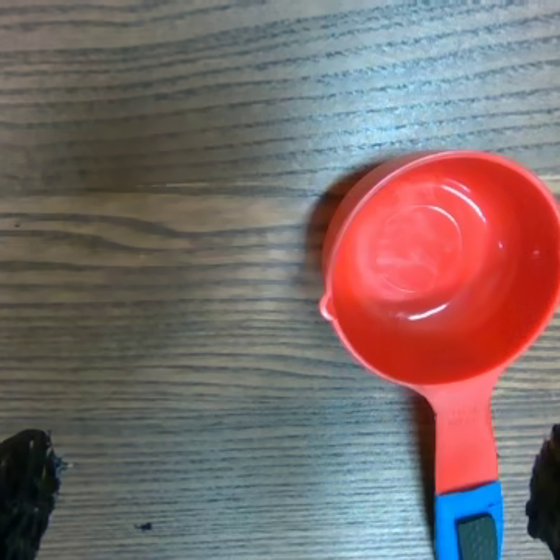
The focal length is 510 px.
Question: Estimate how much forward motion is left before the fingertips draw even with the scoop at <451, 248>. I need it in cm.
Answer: 7.1 cm.

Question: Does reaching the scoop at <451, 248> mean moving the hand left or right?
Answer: Right.

